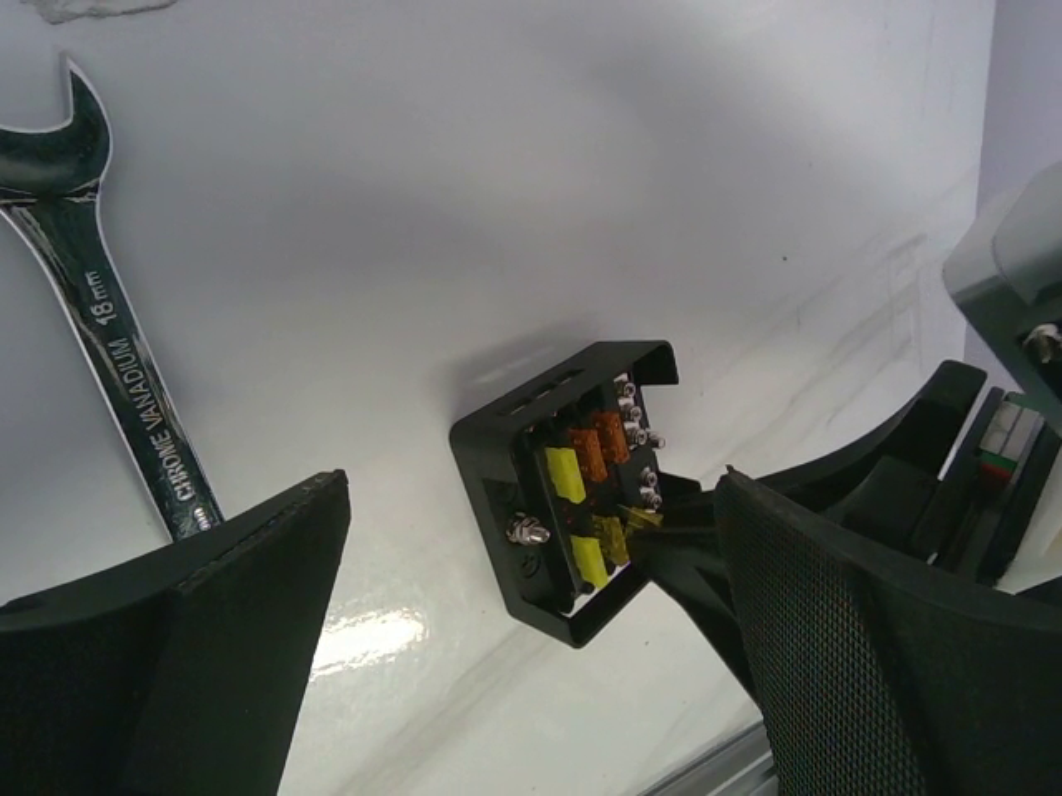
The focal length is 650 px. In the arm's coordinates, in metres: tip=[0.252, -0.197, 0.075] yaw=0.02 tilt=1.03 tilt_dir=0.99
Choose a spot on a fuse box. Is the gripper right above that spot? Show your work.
Fuse box: pixel (565, 498)
Going straight down, the gripper lands at: (358, 444)
Error right in the picture: about 0.057 m
Error up in the picture: about -0.020 m
Picture right, in the arm's axes = (cos(yaw), sin(yaw)) = (cos(0.02), sin(0.02)) = (1.000, 0.020)
Picture up, in the arm's axes = (-sin(yaw), cos(yaw)) = (-0.020, 1.000)
Move = error right * picture right + error up * picture up = 0.057 * (1.000, 0.020) + (-0.020) * (-0.020, 1.000) = (0.057, -0.019) m
Target = tip + move = (0.252, -0.197) + (0.057, -0.019) = (0.309, -0.216) m
Length of the move = sqrt(0.057^2 + (-0.019)^2) = 0.060 m
Lined up (within 0.02 m)? 0.060 >= 0.02, so no
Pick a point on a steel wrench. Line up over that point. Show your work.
Steel wrench: pixel (116, 349)
Going straight down, the gripper lands at: (358, 444)
Error right in the picture: about -0.063 m
Error up in the picture: about 0.030 m
Picture right, in the arm's axes = (cos(yaw), sin(yaw)) = (cos(0.02), sin(0.02)) = (1.000, 0.020)
Picture up, in the arm's axes = (-sin(yaw), cos(yaw)) = (-0.020, 1.000)
Move = error right * picture right + error up * picture up = -0.063 * (1.000, 0.020) + 0.030 * (-0.020, 1.000) = (-0.064, 0.029) m
Target = tip + move = (0.252, -0.197) + (-0.064, 0.029) = (0.188, -0.168) m
Length of the move = sqrt((-0.064)^2 + 0.029^2) = 0.070 m
Lined up before moving (within 0.02 m)? 0.070 >= 0.02, so no
